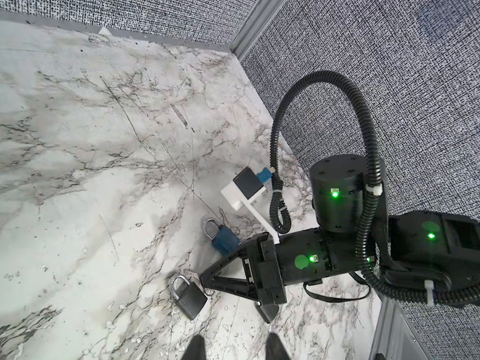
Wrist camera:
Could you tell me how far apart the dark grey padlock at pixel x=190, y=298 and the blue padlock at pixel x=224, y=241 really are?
94 mm
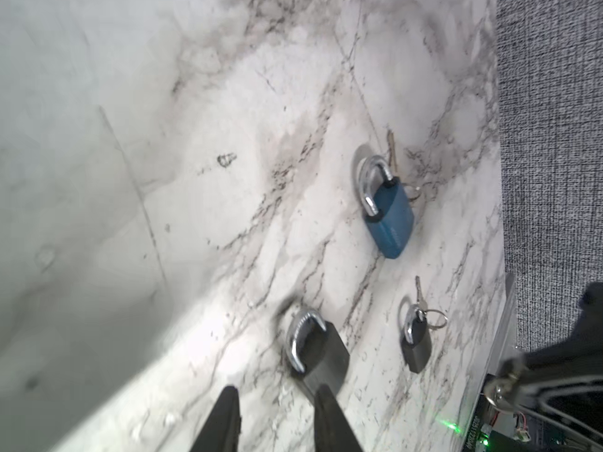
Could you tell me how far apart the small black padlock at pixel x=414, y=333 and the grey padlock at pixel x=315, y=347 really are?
131 mm
